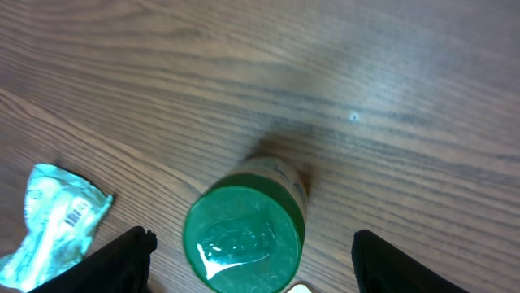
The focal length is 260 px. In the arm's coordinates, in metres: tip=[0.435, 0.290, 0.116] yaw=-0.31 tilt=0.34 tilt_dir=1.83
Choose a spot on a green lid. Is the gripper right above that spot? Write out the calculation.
Green lid: at (244, 229)
Spot straight below the gripper: (272, 203)
Gap right in the picture ≈ -0.013 m
Gap up in the picture ≈ -0.015 m
Picture right, in the arm's axes = (cos(yaw), sin(yaw)) = (cos(-0.31), sin(-0.31)) = (0.952, -0.305)
Picture up, in the arm's axes = (-sin(yaw), cos(yaw)) = (0.305, 0.952)
Move = gap right × picture right + gap up × picture up = -0.013 × (0.952, -0.305) + (-0.015) × (0.305, 0.952) = (-0.017, -0.010) m
Target = tip + move = (0.435, 0.290) + (-0.017, -0.010) = (0.418, 0.280) m
Distance to move = √((-0.017)² + (-0.010)²) = 0.01972 m
Lined up (within 0.02 m)? 0.01972 < 0.02, so yes
